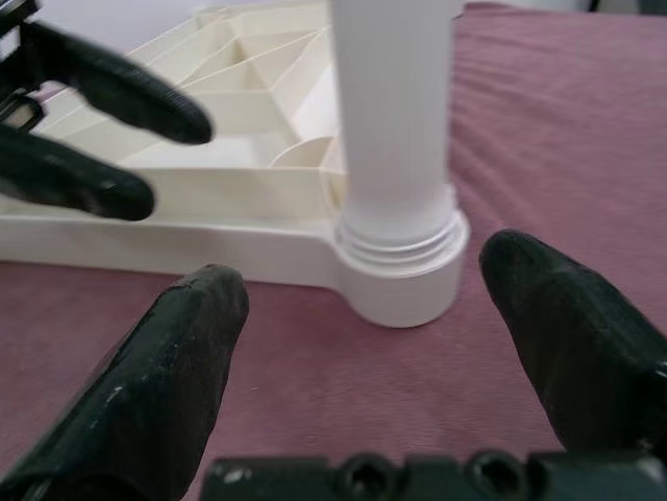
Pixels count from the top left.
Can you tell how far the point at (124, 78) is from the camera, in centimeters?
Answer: About 18 cm.
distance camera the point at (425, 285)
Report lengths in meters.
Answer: 0.17 m.
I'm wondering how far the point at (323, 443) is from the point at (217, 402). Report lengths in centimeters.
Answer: That's roughly 8 cm.
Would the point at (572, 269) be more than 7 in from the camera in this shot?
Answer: no
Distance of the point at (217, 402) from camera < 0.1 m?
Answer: yes
